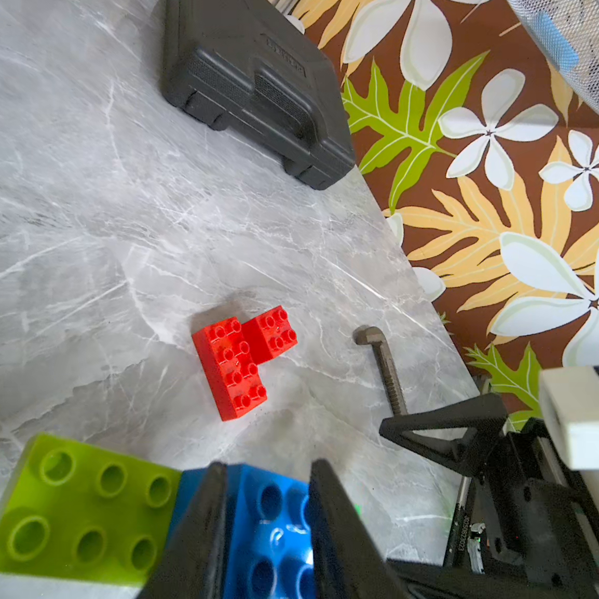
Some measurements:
(1) Supposing the image were spun a quarter turn four times, would the bolt at (385,368) lie to the left or right of the lime-green brick at (84,509)?
A: right
B: left
Solution: A
(2) Which vertical rule-of-thirds line is the lime-green brick at (84,509) farther from: left or right?
A: right
B: left
Solution: A
